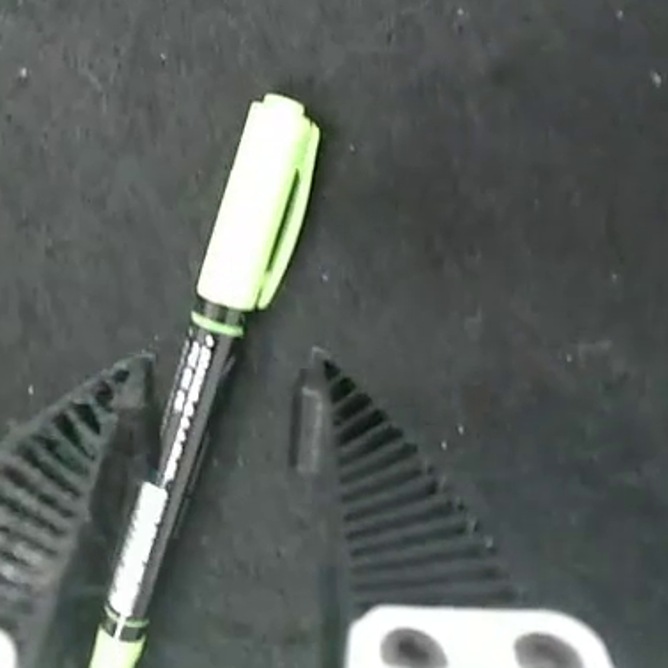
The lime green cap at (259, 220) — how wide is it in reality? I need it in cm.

1.7

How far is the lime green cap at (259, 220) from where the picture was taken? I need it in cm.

15.5

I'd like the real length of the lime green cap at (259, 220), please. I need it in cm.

4.1

